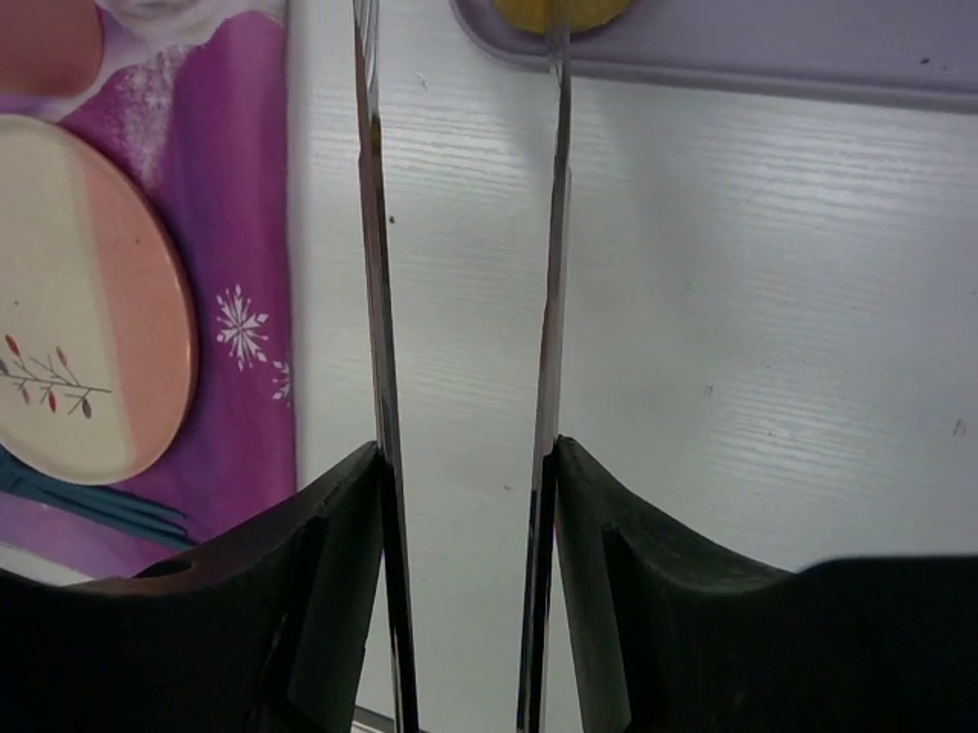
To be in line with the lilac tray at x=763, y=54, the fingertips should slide 0.101 m to the right.
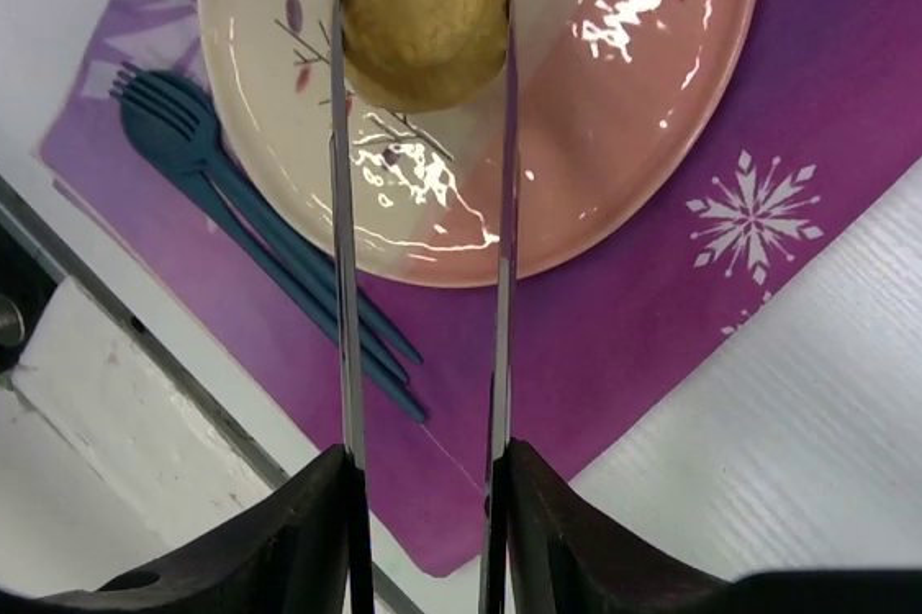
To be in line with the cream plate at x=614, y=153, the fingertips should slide 0.061 m to the right.
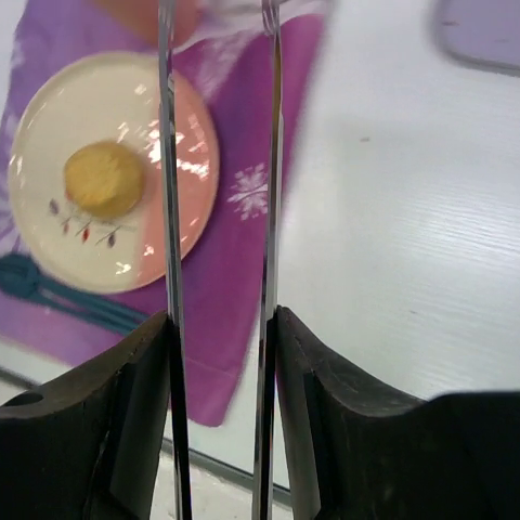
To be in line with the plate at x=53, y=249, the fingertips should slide 0.163 m to the left.
